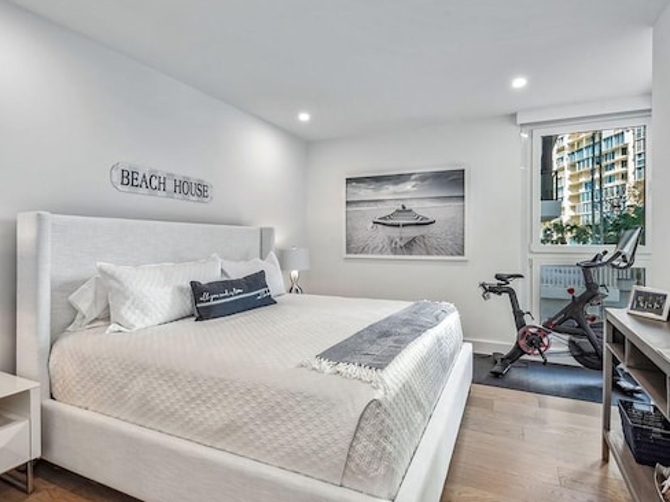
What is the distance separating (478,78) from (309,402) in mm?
2809

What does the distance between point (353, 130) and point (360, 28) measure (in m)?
2.14

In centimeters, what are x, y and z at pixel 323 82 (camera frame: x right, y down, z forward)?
(-9, -141, 308)

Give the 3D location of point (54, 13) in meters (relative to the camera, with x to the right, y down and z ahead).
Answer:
(-1.63, -1.39, 2.23)

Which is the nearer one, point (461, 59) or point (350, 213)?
point (461, 59)

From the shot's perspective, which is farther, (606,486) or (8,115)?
(8,115)

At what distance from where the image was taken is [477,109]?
11.9 ft

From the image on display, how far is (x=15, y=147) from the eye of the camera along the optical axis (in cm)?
219

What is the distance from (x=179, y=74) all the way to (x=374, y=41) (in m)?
1.59

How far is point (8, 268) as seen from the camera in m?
2.19

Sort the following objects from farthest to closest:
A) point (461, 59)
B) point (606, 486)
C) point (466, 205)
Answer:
point (466, 205) → point (461, 59) → point (606, 486)

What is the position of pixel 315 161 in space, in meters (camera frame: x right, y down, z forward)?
(-0.25, -1.19, 4.86)

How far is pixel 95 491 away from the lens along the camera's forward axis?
192cm

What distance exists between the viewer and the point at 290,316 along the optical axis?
253 cm

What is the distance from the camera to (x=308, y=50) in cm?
255

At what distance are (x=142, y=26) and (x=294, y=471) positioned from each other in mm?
2602

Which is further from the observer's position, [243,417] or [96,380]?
[96,380]

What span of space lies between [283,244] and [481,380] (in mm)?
2568

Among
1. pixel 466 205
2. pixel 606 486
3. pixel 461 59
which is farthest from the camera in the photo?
pixel 466 205

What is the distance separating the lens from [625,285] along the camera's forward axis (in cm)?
346

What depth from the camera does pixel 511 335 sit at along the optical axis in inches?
151

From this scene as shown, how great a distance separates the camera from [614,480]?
1833mm

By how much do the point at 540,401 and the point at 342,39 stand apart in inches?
118
